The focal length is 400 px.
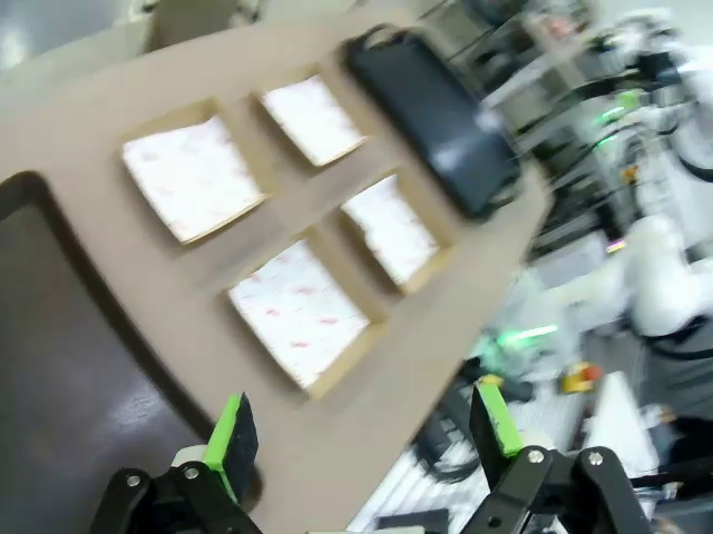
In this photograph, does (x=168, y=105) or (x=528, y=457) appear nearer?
(x=528, y=457)

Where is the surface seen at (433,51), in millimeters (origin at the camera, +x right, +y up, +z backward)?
(163, 461, -743)

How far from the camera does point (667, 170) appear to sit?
193.3 cm

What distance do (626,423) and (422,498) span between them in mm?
792

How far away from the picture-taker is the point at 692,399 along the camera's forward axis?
2.579 m

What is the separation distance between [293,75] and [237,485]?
0.561 m

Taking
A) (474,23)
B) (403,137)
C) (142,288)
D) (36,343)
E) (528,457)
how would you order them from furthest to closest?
(474,23), (403,137), (142,288), (36,343), (528,457)

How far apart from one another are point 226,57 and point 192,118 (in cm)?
13.4

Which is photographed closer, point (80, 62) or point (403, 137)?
point (403, 137)

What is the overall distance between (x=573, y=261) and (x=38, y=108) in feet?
7.268

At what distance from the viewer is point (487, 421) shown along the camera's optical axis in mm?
116

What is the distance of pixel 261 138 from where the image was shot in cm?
47.8

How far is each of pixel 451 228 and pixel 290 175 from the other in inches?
10.66

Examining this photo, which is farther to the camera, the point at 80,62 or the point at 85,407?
the point at 80,62

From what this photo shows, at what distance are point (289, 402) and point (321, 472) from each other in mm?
83

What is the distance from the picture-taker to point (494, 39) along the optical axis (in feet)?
7.947

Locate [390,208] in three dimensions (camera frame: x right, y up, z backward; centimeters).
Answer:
(4.8, 8.9, -55.5)

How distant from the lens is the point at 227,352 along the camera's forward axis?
14.82 inches

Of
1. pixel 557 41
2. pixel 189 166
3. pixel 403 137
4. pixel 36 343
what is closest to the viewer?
pixel 36 343

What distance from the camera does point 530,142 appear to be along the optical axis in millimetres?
1991

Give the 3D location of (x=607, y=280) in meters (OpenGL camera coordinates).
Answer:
(0.511, -0.017, -0.709)

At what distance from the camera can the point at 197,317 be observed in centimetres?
37.1

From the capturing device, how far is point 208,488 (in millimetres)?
85
